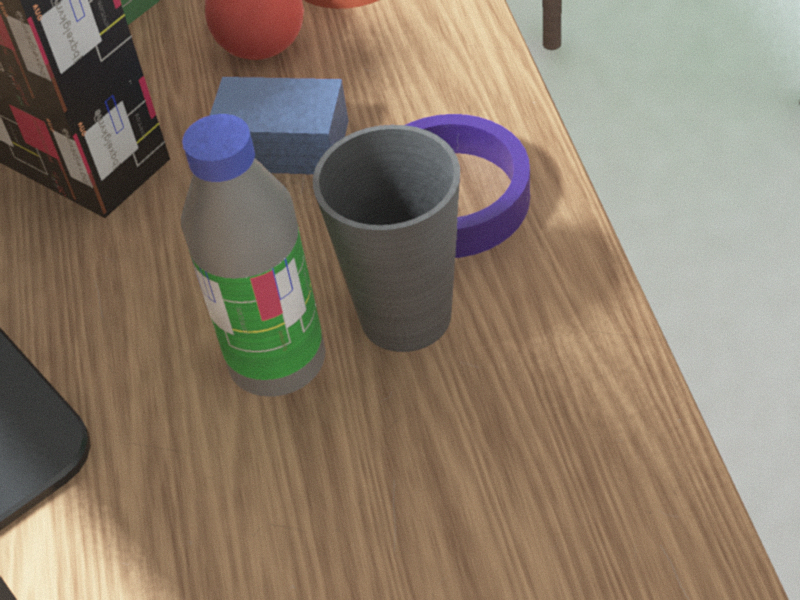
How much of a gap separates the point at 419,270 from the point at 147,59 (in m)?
0.330

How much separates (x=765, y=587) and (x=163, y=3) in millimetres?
570

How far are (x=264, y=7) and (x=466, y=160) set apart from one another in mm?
164

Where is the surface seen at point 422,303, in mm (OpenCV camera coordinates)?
(11, 2, 652)

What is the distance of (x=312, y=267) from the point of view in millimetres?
730

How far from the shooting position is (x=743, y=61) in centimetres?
184.5

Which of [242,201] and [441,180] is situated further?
[441,180]

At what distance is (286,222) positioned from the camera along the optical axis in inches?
23.52

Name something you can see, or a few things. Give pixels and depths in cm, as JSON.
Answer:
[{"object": "cup", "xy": [399, 256], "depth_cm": 61.4}, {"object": "bottle", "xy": [249, 261], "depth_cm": 59.4}]

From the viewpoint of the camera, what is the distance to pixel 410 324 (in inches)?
26.14

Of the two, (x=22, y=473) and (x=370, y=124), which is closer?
(x=22, y=473)

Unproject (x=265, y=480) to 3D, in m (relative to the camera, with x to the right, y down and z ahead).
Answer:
(-0.067, 0.090, 0.642)

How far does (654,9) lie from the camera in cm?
193.7

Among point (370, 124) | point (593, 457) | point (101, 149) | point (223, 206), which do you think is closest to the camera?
point (223, 206)

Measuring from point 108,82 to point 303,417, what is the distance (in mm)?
223

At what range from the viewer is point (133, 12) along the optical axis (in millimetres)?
886

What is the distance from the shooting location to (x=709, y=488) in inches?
24.27

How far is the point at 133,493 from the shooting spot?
0.644 metres
